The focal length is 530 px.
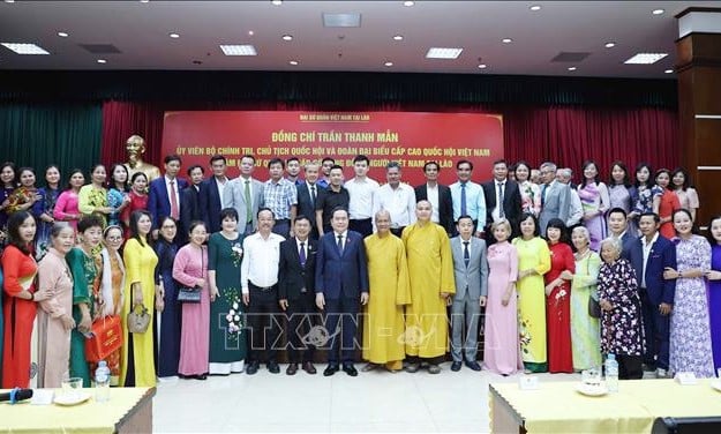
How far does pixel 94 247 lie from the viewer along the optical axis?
3898 millimetres

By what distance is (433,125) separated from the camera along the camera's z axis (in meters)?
8.27

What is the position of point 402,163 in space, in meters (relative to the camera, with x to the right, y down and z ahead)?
(0.65, -0.84, 8.26)

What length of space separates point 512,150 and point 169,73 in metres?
6.18

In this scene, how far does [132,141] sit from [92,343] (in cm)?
423

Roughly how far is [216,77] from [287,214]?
4.33m

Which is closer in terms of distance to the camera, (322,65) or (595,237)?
(595,237)

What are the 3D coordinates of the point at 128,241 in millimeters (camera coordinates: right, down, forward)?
(-1900, 203, 4305)

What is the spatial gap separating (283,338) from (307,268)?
2.40 feet

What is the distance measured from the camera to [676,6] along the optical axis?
6.17 meters

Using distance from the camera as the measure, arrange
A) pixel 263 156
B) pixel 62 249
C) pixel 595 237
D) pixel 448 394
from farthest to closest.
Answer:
pixel 263 156 → pixel 595 237 → pixel 448 394 → pixel 62 249

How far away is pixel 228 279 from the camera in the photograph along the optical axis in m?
4.95

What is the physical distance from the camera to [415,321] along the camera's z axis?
16.5 feet

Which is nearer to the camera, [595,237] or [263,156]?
[595,237]

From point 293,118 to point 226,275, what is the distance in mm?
3966

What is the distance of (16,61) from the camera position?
848 cm

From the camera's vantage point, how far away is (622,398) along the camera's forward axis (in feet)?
7.63

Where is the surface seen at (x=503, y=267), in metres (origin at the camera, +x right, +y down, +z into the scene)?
(1.37, 0.48, 5.04)

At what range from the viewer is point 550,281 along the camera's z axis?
502 cm

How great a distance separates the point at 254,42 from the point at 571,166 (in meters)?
6.01

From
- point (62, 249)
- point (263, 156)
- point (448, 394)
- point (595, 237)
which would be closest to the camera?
point (62, 249)

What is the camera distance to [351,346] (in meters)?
4.95

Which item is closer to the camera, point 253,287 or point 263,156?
point 253,287
